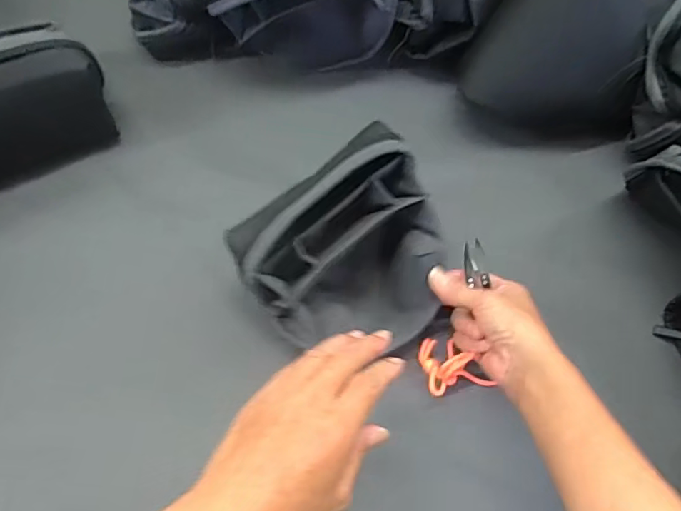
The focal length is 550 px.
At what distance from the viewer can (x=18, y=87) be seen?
1.568 feet

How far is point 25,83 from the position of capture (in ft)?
1.57

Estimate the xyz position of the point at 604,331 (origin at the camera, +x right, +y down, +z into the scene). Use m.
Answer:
(0.245, 0.071, 0.503)

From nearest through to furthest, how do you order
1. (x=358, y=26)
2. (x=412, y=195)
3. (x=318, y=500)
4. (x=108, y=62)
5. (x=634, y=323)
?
(x=318, y=500)
(x=412, y=195)
(x=634, y=323)
(x=358, y=26)
(x=108, y=62)

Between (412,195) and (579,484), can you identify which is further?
(412,195)

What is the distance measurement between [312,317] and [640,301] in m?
0.31

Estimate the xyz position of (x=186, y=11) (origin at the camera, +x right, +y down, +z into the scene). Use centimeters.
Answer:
(-15.6, -24.6, 56.5)

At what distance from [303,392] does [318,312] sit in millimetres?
154

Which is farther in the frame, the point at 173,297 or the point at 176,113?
the point at 176,113

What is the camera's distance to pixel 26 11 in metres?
0.68

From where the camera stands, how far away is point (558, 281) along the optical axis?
0.53 m

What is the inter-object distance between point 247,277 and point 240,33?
0.28 meters

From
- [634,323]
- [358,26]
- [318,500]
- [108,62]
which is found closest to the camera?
[318,500]

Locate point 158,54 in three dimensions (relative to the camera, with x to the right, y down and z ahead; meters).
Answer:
(-0.199, -0.219, 0.610)

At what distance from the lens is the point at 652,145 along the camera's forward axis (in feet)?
1.77

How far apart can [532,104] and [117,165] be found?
411 mm

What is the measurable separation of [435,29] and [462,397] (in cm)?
35.9

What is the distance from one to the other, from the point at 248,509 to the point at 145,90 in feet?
1.77

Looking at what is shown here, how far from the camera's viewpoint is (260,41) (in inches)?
23.37

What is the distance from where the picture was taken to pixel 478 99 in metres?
0.55

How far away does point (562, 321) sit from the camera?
1.707ft

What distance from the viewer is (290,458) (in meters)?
0.26

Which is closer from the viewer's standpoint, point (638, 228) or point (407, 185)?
point (407, 185)
